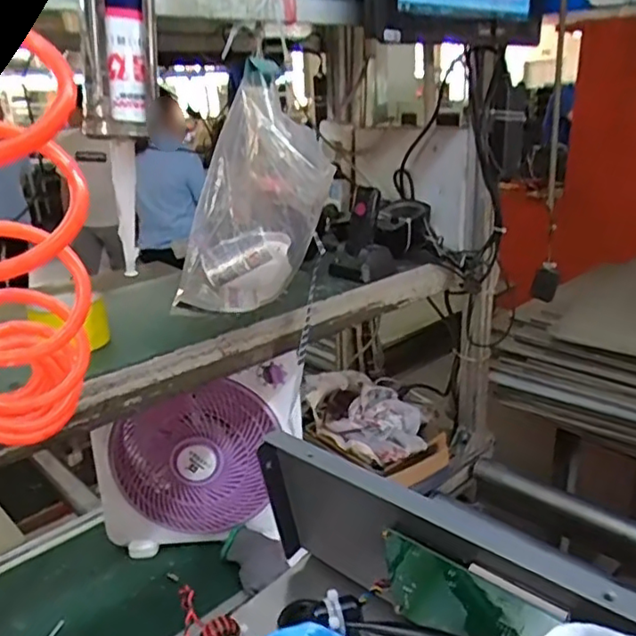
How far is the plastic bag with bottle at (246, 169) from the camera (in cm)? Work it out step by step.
Opposite edges: (275, 63), (193, 308)
Real span ≈ 29.5 cm
Span in pixels = √((275 - 193)² + (308 - 63)²) = 258 px
Focal length ≈ 610 px
Depth = focal length × real span / span in pixels = 610 × 29.5 / 258 = 69.7 cm
